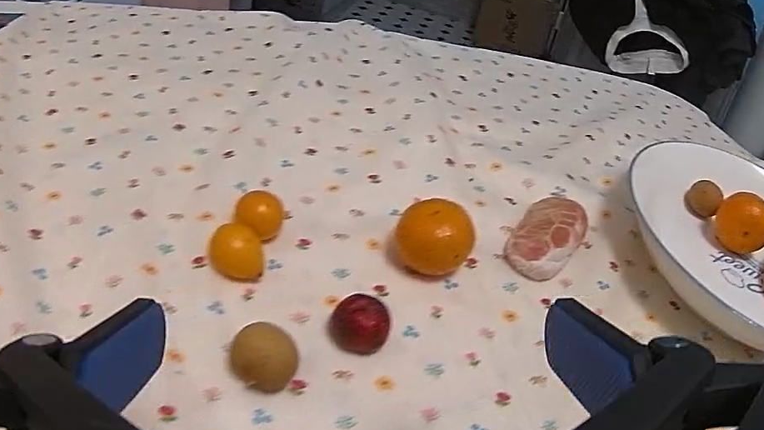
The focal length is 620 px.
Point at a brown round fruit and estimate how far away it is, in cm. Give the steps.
Location: (264, 356)
Endpoints: (234, 340), (294, 373)
Size in pixels = √((294 − 234)² + (373 − 340)²) = 68 px
True size ≈ 2.7 cm
Depth = focal length × true size ÷ size in pixels = 620 × 2.7 ÷ 68 = 24.6 cm
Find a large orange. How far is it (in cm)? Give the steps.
Location: (436, 232)
Endpoints: (394, 237), (474, 237)
Size in pixels = 474 − 394 = 80 px
True size ≈ 4.0 cm
Depth = focal length × true size ÷ size in pixels = 620 × 4.0 ÷ 80 = 31.0 cm
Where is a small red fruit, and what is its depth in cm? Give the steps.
Location: (362, 322)
Endpoints: (329, 318), (389, 328)
Size in pixels = √((389 − 329)² + (328 − 318)²) = 61 px
True size ≈ 2.6 cm
Depth = focal length × true size ÷ size in pixels = 620 × 2.6 ÷ 61 = 26.4 cm
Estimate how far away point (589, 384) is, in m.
0.111
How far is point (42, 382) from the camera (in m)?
0.079
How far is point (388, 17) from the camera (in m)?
2.679
